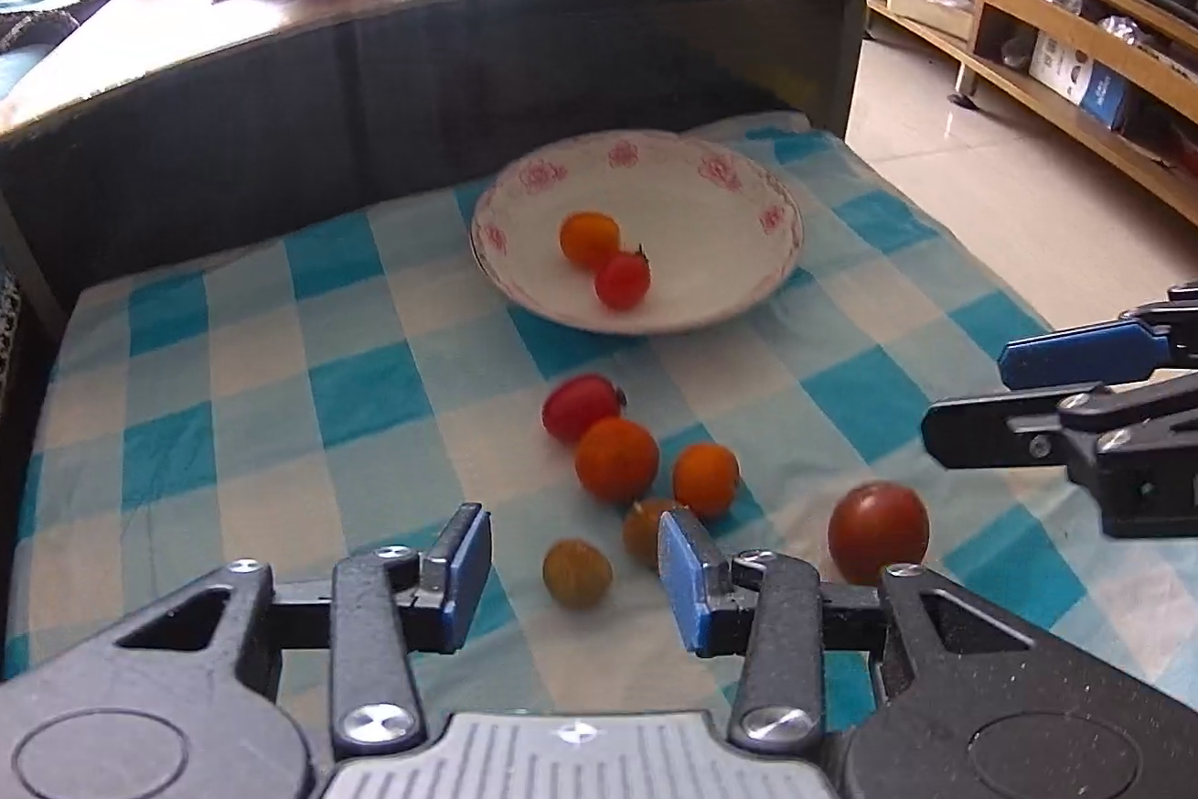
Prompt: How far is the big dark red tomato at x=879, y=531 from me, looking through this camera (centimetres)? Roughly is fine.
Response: 22 centimetres

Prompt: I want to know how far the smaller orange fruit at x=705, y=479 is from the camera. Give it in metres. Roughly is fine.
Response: 0.26 metres

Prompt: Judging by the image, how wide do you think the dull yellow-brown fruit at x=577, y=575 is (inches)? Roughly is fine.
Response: 1 inch

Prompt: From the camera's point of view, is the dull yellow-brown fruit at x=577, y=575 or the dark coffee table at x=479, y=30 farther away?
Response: the dark coffee table

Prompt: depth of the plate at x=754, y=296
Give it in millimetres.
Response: 322 millimetres

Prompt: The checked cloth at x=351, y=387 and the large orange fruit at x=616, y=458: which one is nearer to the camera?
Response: the large orange fruit

